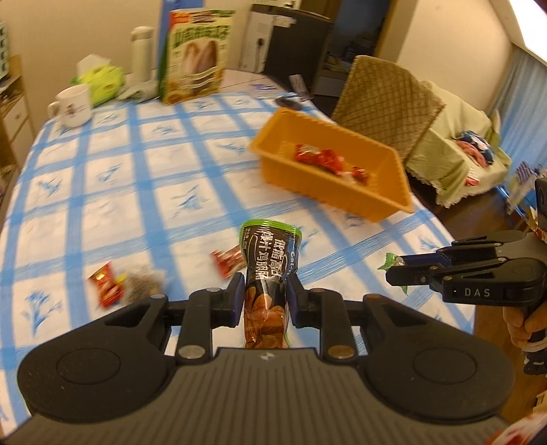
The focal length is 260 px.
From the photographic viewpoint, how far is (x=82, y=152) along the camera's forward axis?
0.385 metres

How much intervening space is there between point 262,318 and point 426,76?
8.202 ft

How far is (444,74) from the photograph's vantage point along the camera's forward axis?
172.6 centimetres

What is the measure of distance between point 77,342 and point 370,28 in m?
4.844

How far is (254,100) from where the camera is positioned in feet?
2.170

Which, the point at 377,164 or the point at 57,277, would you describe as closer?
the point at 57,277

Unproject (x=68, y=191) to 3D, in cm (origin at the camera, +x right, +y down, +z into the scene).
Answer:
(-31.8, -4.1, 31.7)

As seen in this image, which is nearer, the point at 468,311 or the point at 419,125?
the point at 468,311

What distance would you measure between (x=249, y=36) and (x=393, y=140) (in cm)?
86.7

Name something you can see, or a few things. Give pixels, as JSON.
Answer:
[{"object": "clear packet", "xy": [144, 280]}]

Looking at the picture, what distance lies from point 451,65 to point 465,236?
1.652 m

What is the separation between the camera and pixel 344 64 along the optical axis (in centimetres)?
311.3

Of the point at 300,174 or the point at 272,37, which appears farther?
the point at 272,37

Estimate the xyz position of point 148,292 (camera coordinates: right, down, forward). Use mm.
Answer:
(-115, 74, 222)

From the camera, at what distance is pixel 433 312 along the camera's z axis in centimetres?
30.0

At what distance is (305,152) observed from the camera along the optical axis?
463mm

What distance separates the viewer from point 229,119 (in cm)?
55.3

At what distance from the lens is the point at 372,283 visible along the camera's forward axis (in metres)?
0.319
